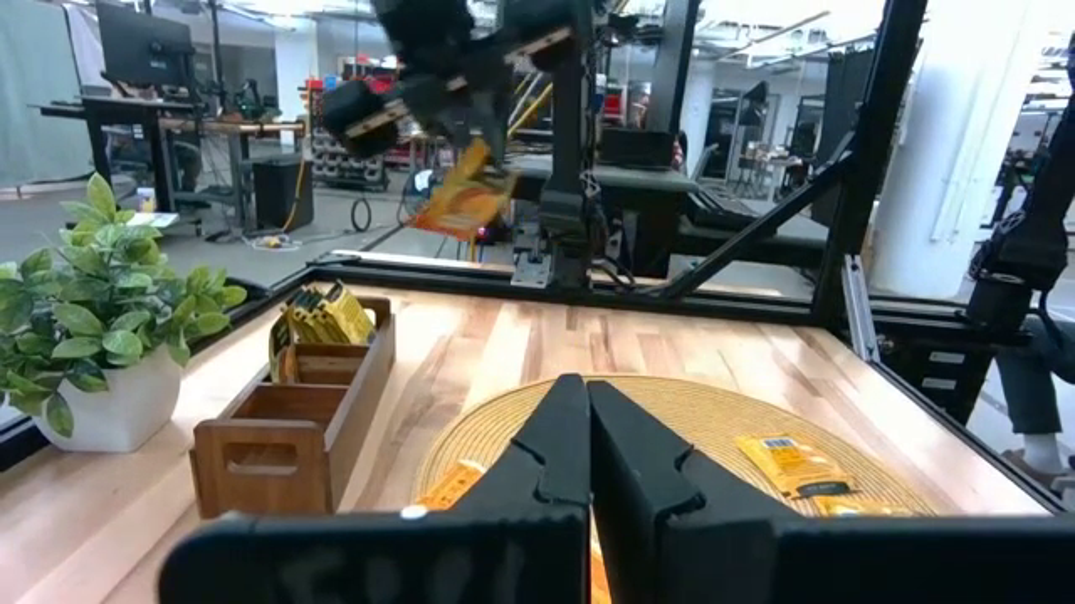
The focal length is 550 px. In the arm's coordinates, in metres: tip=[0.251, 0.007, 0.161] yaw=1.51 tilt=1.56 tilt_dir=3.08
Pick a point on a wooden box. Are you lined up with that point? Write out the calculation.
Wooden box: pixel (274, 453)
Going straight down, the gripper lands: below the image
Gap right in the image ~ -0.158 m
Gap up in the image ~ 0.174 m
Image right, in the arm's axes = (cos(yaw), sin(yaw)) = (cos(1.51), sin(1.51)) = (0.061, 0.998)
Image up, in the arm's axes = (-sin(yaw), cos(yaw)) = (-0.998, 0.061)
Move = gap right * image right + gap up * image up = -0.158 * (0.061, 0.998) + 0.174 * (-0.998, 0.061) = (-0.183, -0.147) m
Goal = tip + move = (0.251, 0.007) + (-0.183, -0.147) = (0.068, -0.140) m
Length of the move = sqrt((-0.183)**2 + (-0.147)**2) = 0.235 m
Lined up (within 0.02 m)? 0.235 >= 0.02, so no
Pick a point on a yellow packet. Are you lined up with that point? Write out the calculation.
Yellow packet: pixel (797, 467)
Going straight down, the gripper lands: below the image
Gap right in the image ~ 0.154 m
Gap up in the image ~ 0.175 m
Image right, in the arm's axes = (cos(yaw), sin(yaw)) = (cos(1.51), sin(1.51)) = (0.061, 0.998)
Image up, in the arm's axes = (-sin(yaw), cos(yaw)) = (-0.998, 0.061)
Move = gap right * image right + gap up * image up = 0.154 * (0.061, 0.998) + 0.175 * (-0.998, 0.061) = (-0.165, 0.164) m
Goal = tip + move = (0.251, 0.007) + (-0.165, 0.164) = (0.086, 0.171) m
Length of the move = sqrt((-0.165)**2 + 0.164**2) = 0.233 m
Lined up (within 0.02 m)? 0.233 >= 0.02, so no
